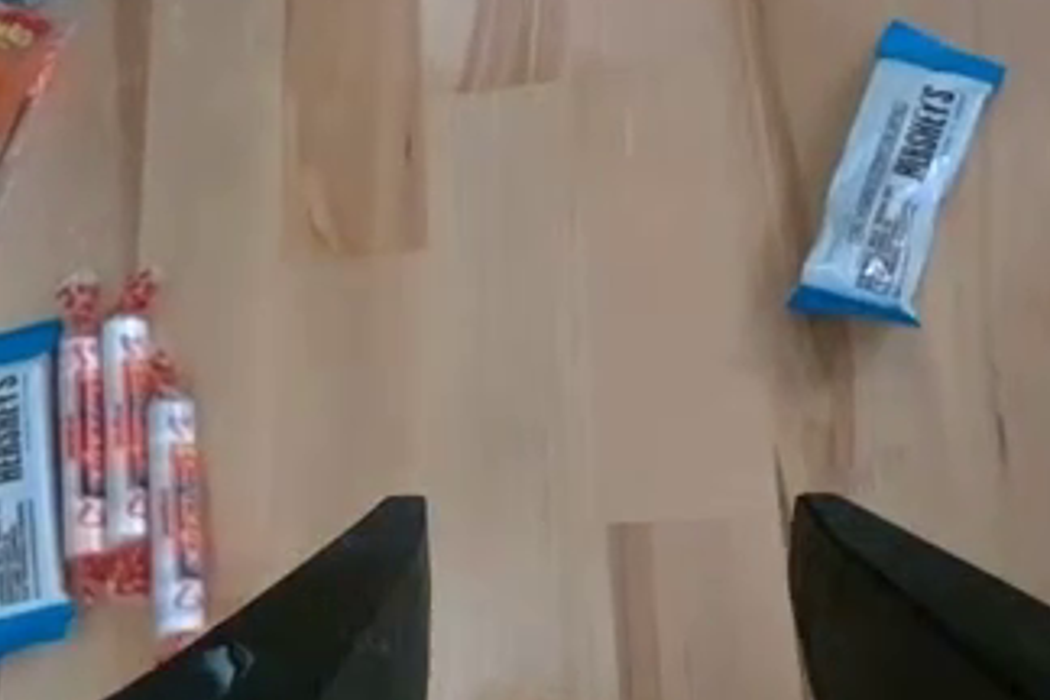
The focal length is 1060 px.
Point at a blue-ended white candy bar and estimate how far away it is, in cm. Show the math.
Position in the image: (938, 82)
Edges: (840, 163), (944, 199)
Size in the image = √((944 - 840)² + (199 - 163)²) = 110 px
Physical size ≈ 2.7 cm
Depth = focal length × physical size / size in the image = 1060 × 2.7 / 110 = 26.0 cm
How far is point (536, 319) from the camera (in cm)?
28.4
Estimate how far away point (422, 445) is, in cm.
27.9
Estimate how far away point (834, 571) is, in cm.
9.6
